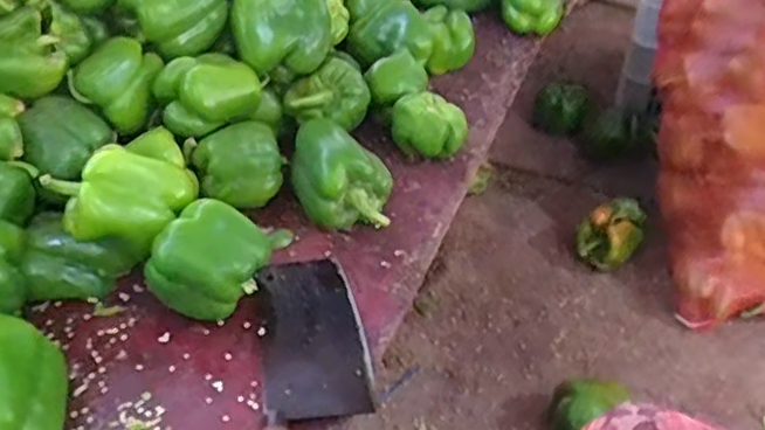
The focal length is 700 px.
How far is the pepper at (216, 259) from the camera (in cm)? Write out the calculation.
Edges: (236, 209), (168, 307)
Actual size ≈ 10.3 cm
Size in the image = sqrt((236 - 168)^2 + (307 - 209)^2) = 119 px
Depth = focal length * actual size / size in the image = 700 * 10.3 / 119 = 60.6 cm
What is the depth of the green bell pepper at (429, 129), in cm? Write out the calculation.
Edges: (389, 124), (468, 124)
Actual size ≈ 8.9 cm
Size in the image = 468 - 389 = 79 px
Depth = focal length * actual size / size in the image = 700 * 8.9 / 79 = 78.9 cm
